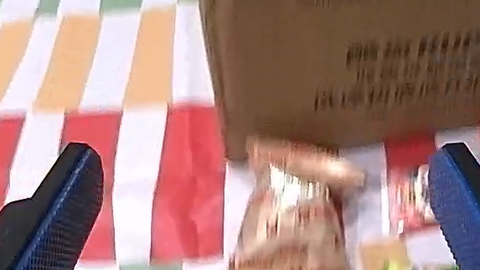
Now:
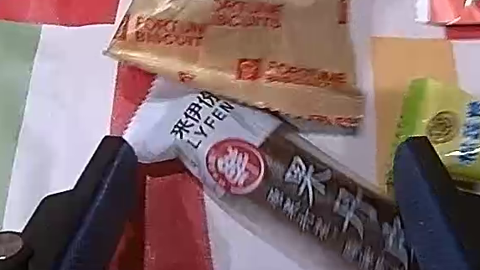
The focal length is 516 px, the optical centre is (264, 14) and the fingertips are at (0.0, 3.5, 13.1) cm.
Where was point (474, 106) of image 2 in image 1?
out of view
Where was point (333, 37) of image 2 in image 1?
[335, 252]
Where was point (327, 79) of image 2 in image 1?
out of view
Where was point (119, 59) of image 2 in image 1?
out of view
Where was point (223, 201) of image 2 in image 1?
out of view
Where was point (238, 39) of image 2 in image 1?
[289, 262]
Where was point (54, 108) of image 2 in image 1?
out of view
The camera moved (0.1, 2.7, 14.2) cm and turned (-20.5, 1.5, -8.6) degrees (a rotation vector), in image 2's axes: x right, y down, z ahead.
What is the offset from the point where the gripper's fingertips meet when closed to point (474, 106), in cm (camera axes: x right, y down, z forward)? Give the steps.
In image 1: out of view, so can't triangulate
Estimated depth: about 12.7 cm
Right of the camera: about 5.5 cm
Down from the camera: about 2.4 cm
From the fingertips = (right, down, depth) - fingertips = (5.5, 2.4, 12.7) - (0.0, 3.5, 13.1) = (5.5, -1.1, -0.4) cm
Would closing now pinch that exact spot? no
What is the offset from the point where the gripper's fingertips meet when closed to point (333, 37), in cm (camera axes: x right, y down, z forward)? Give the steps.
In image 1: (335, 252)
Lens distortion: too large to triangulate
Estimated depth: about 12.8 cm
Right of the camera = (x - centre x) * depth / focal length = (333 - 264) * 12.8 / 516 = 1.7 cm
Down from the camera = (y - centre y) * depth / focal length = (37 - 14) * 12.8 / 516 = 0.6 cm
From the fingertips = (right, down, depth) - fingertips = (1.7, 0.6, 12.8) - (0.0, 3.5, 13.1) = (1.7, -2.9, -0.3) cm
Would closing now pinch that exact spot? no
